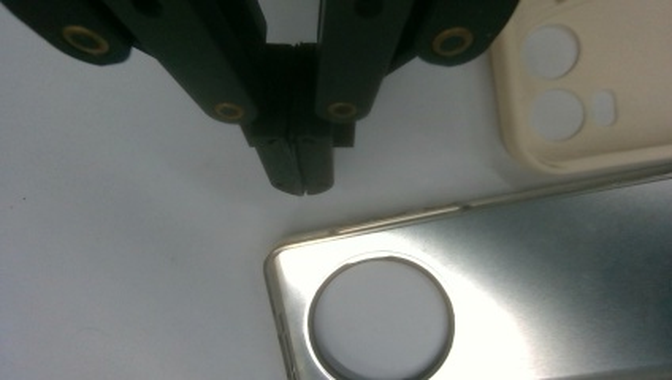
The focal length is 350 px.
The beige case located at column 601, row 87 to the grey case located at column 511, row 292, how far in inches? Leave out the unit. 3.0
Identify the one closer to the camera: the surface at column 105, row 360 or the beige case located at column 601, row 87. beige case located at column 601, row 87
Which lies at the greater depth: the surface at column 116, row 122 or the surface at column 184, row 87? surface at column 116, row 122
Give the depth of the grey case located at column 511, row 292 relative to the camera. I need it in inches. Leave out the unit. 4.9
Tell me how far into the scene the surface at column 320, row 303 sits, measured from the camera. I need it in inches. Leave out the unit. 5.2
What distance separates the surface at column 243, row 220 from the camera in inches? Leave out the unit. 5.2
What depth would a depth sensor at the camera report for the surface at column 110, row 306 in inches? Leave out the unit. 5.5
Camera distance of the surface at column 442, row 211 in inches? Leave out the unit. 4.9
